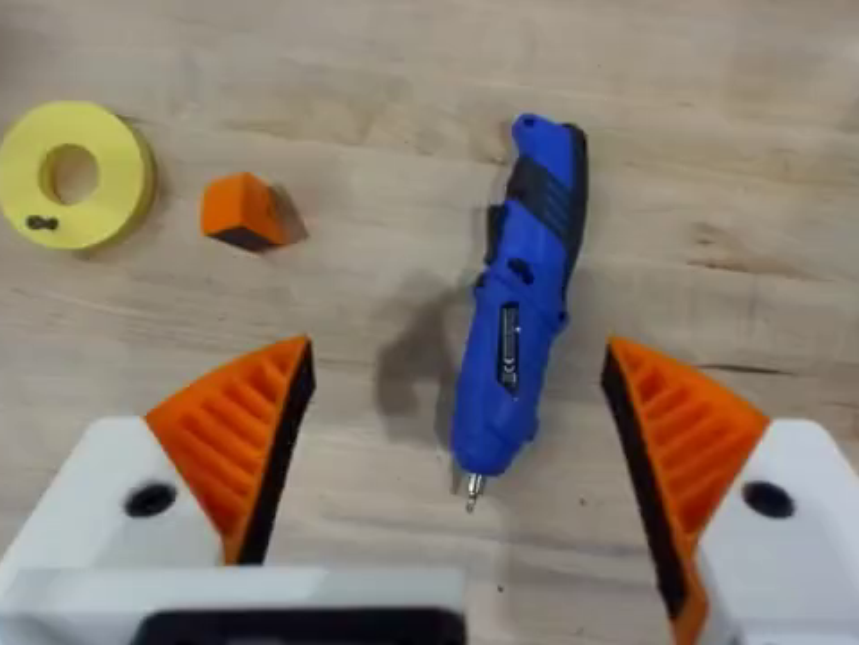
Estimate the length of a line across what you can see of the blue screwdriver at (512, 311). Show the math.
Physical span: about 5.3 cm
Opposite edges: (475, 304), (565, 322)
Apparent span = sqrt((565 - 475)^2 + (322 - 304)^2) = 92 px
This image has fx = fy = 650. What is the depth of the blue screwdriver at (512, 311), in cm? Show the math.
Distance from the camera = focal length * physical span / apparent span = 650 * 5.3 / 92 = 37.4 cm
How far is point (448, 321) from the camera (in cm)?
40.0
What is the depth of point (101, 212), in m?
0.387
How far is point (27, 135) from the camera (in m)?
0.388
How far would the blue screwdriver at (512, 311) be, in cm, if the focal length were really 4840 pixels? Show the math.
Distance from the camera = focal length * physical span / apparent span = 4840 * 5.3 / 92 = 278.8 cm
